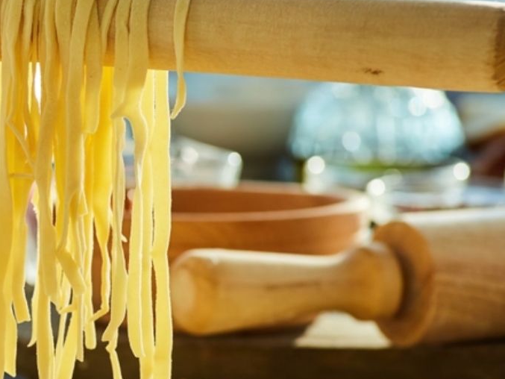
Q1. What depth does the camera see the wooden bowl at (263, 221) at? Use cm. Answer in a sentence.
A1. In this image, the depth of the wooden bowl at (263, 221) is roughly 108.4 centimeters.

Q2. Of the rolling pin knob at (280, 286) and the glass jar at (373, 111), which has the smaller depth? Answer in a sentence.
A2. Between the rolling pin knob at (280, 286) and the glass jar at (373, 111), the one more in the foreground is the rolling pin knob.

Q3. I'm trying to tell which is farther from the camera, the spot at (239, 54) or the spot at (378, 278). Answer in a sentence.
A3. Of the spot at (239, 54) and the spot at (378, 278), the more remote from the camera is the spot at (378, 278).

